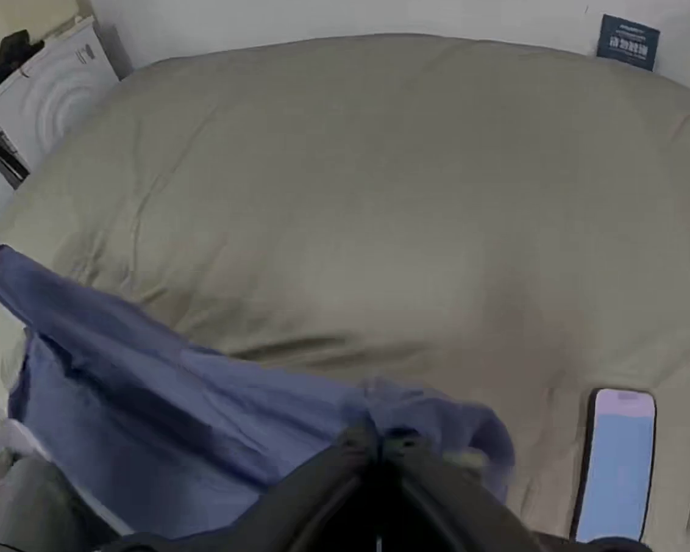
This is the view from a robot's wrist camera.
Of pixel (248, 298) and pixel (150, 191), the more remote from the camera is pixel (150, 191).
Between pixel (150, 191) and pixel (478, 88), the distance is 625 mm.
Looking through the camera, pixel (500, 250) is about 349 mm away.
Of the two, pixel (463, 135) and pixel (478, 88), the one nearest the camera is pixel (463, 135).
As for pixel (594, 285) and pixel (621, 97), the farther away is pixel (621, 97).
